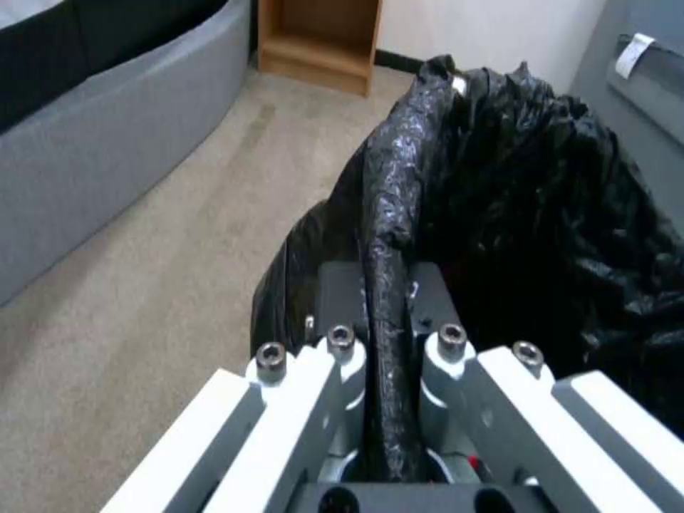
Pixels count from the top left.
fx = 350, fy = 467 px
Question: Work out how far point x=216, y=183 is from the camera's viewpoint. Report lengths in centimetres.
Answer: 77.1cm, roughly.

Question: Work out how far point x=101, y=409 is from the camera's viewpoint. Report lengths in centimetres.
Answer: 43.7cm, roughly.

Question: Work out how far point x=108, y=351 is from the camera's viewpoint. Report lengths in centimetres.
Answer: 48.6cm, roughly.

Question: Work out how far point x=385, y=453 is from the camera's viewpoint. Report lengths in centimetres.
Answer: 8.4cm, roughly.

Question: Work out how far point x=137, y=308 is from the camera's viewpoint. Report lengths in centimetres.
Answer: 53.7cm, roughly.

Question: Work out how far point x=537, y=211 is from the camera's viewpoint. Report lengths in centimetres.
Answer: 19.9cm, roughly.

